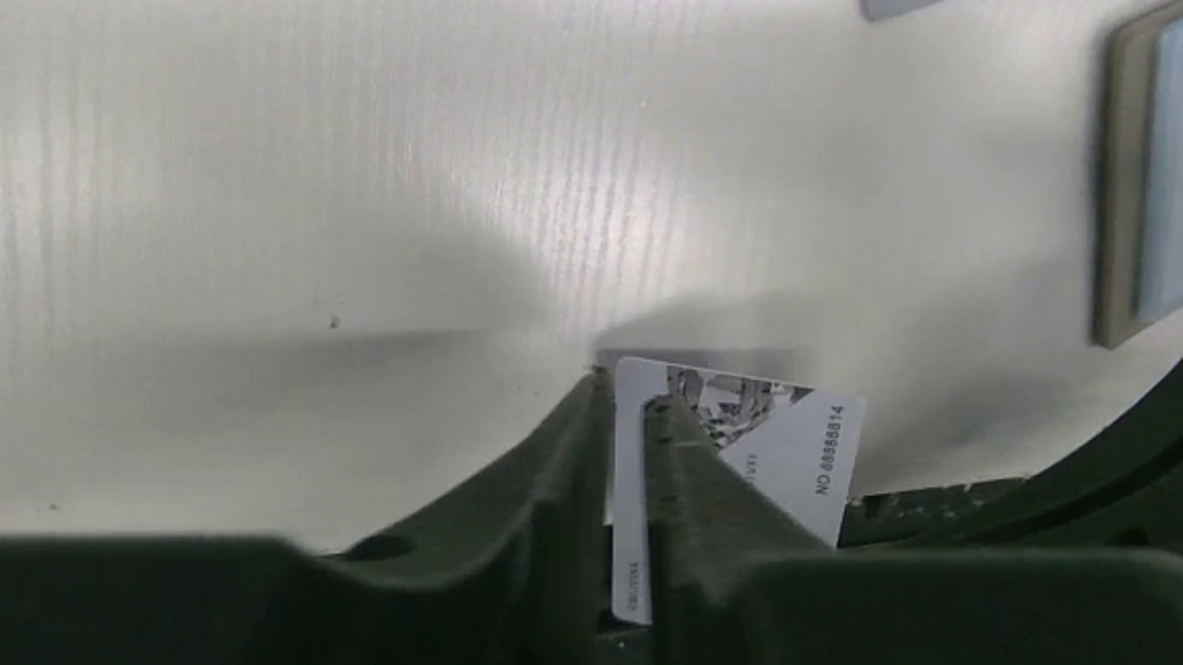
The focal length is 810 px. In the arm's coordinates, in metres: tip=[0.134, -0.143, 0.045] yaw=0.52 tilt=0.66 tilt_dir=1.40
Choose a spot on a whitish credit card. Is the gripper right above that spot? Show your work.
Whitish credit card: pixel (785, 436)
Going straight down, the gripper lands at: (560, 344)
Gap right in the picture: about 0.054 m
Gap up in the picture: about -0.032 m
Picture right, in the arm's axes = (cos(yaw), sin(yaw)) = (cos(0.52), sin(0.52)) = (0.868, 0.497)
Picture up, in the arm's axes = (-sin(yaw), cos(yaw)) = (-0.497, 0.868)
Move = gap right * picture right + gap up * picture up = 0.054 * (0.868, 0.497) + (-0.032) * (-0.497, 0.868) = (0.063, -0.001) m
New position = tip + move = (0.134, -0.143) + (0.063, -0.001) = (0.197, -0.144) m
Distance to move = sqrt(0.063^2 + (-0.001)^2) = 0.063 m
Lined up (within 0.02 m)? 0.063 >= 0.02, so no
